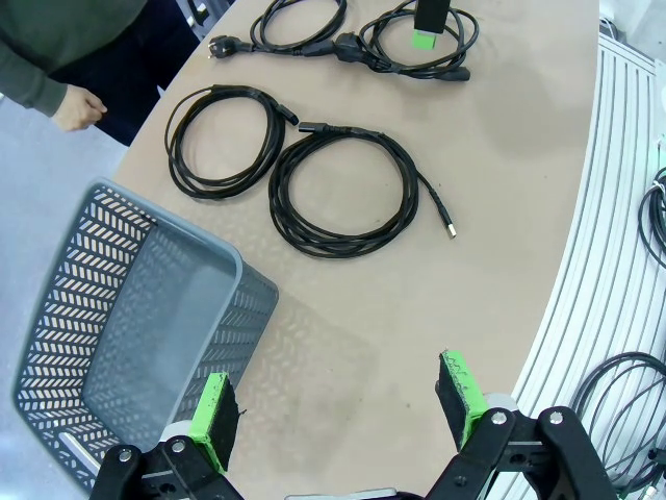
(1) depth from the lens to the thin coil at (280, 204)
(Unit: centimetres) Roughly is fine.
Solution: ~42 cm.
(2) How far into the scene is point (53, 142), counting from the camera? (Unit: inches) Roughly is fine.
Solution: ~60 in.
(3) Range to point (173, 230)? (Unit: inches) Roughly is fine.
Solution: ~17 in.
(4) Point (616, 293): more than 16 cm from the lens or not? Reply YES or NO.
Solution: YES.
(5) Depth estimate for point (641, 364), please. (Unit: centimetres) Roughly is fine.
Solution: ~36 cm.
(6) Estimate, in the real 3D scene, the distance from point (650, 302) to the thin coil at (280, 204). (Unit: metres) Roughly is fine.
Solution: ~0.51 m.
